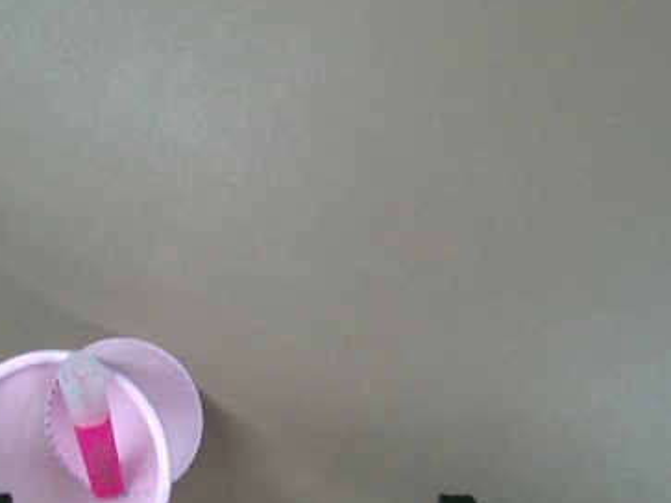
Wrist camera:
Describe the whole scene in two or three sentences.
A plain grayish-brown surface fills most of the view. In the lower left corner is a light pink, rounded container with a matching round flap, and a bright pink tube-like item with a pale, translucent end rests in it. Small dark tips show at the bottom edge of the picture.
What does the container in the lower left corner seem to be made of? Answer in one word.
Fabric
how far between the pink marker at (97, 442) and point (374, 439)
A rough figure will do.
14 centimeters
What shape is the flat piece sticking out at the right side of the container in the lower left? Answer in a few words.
Round, like a disc
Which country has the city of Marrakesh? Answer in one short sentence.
Marrakesh is in Morocco.
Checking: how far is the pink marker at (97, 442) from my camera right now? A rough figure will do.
28 centimeters
